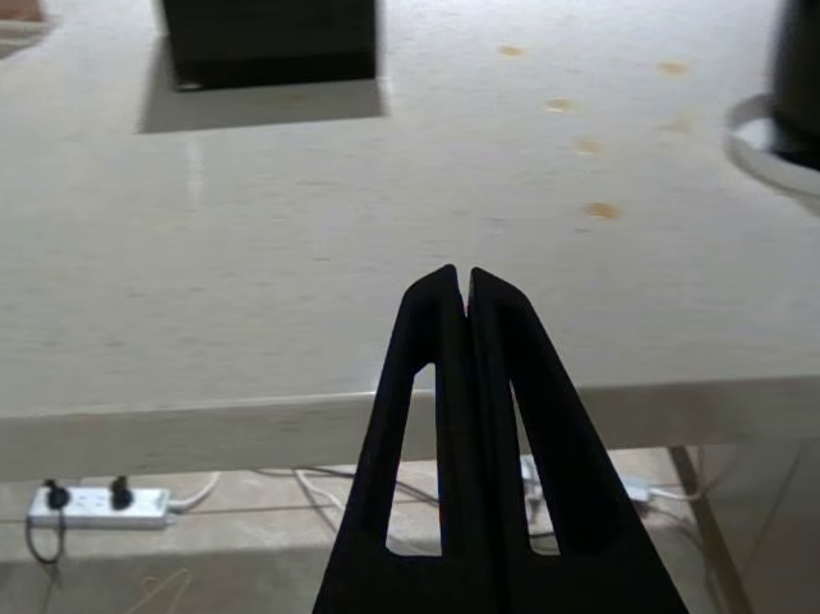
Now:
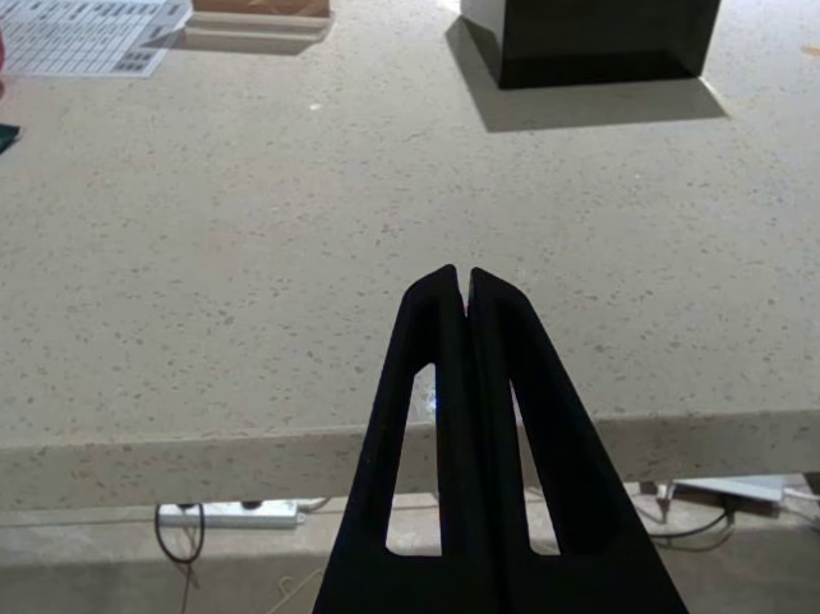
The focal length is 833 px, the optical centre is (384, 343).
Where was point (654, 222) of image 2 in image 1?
[245, 220]
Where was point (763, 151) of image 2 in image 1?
[397, 150]
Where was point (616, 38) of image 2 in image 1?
[281, 41]
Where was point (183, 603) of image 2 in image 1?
[44, 603]
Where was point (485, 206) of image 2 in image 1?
[91, 205]
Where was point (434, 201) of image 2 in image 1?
[45, 201]
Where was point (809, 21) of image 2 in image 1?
[525, 22]
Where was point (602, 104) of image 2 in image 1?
[268, 105]
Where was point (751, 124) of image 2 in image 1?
[402, 123]
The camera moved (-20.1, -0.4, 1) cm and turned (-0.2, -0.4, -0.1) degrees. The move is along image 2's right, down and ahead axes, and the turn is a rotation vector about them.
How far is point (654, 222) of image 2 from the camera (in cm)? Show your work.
Match in image 1: (245, 220)
Lens distortion: small
With the camera's turn undone = (245, 220) rotated by (0.2, 0.4, 0.1) degrees = (251, 217)
Disparity in x = 251 − 654 = -403 px
Pixels from centre = 251 − 384 = -133 px
Depth = (focal length × move right − pixels from centre × move ahead) ÷ disparity = (833 × (-20.1) − (-133) × 1) ÷ (-403) = (-16743.3 − (-133)) ÷ (-403) = -16610.3 ÷ (-403) = 41.2 cm
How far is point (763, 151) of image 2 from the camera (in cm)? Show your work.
Match in image 1: (397, 150)
Lens distortion: small
With the camera's turn undone = (397, 150) rotated by (0.2, 0.4, 0.1) degrees = (403, 147)
Disparity in x = 403 − 763 = -360 px
Pixels from centre = 403 − 384 = 19 px
Depth = (focal length × move right − pixels from centre × move ahead) ÷ disparity = (833 × (-20.1) − 19 × 1) ÷ (-360) = (-16743.3 − 19) ÷ (-360) = -16762.3 ÷ (-360) = 46.6 cm
